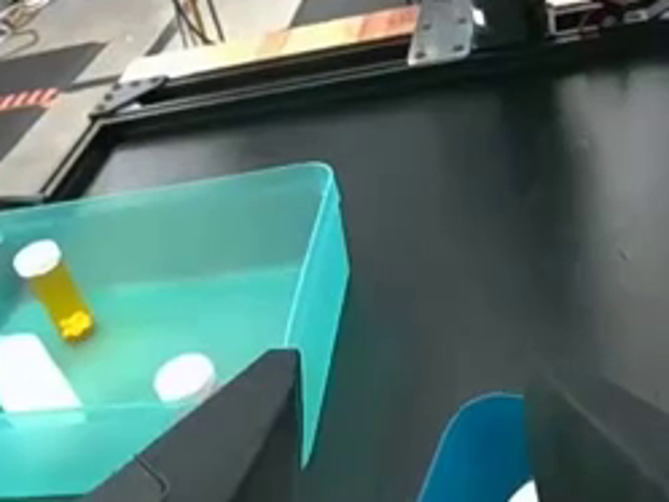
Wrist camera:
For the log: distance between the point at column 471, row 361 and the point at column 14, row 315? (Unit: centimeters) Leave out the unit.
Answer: 31.6
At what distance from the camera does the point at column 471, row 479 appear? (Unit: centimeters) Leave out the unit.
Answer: 33.6
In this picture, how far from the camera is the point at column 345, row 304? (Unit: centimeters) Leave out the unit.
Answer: 50.5
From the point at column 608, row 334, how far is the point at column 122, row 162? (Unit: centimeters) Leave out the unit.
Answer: 44.9
